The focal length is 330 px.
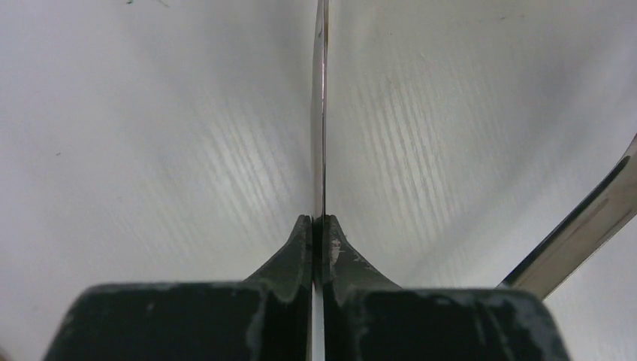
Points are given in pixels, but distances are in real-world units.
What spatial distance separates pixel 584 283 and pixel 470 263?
2.68 inches

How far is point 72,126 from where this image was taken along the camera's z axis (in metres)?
0.155

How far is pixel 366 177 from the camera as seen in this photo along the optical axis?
0.164 metres

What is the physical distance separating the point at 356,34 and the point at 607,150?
13.9 centimetres

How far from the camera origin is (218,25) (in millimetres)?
145

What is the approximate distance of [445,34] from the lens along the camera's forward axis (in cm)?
14.7

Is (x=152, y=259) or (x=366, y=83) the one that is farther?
(x=152, y=259)

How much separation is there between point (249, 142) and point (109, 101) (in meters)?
0.068

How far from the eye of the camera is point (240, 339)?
0.031 metres

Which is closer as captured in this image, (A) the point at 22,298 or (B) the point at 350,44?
(B) the point at 350,44

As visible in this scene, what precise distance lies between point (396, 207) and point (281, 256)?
0.088 m

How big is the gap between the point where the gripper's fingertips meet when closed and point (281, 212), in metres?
0.028

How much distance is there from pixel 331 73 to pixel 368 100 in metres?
0.021

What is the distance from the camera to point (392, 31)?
14.6 centimetres

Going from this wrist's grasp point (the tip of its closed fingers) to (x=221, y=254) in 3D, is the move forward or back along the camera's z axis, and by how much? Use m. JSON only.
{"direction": "forward", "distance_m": 0.025}

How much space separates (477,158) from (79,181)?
0.201 metres

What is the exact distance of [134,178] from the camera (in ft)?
0.533

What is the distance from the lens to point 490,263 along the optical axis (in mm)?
178

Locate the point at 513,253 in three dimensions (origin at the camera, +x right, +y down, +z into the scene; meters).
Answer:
(0.104, 0.039, 0.176)

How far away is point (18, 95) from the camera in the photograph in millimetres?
151

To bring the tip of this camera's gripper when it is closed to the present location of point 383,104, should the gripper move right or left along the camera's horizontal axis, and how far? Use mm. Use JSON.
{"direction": "right", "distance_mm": 30}

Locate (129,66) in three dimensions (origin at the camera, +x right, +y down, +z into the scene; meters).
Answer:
(-0.090, -0.053, 0.149)

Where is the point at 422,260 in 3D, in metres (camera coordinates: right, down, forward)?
(0.054, 0.043, 0.177)

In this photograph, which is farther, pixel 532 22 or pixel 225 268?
pixel 225 268

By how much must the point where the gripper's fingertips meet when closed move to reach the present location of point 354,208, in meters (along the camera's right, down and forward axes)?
(0.018, -0.005, 0.019)
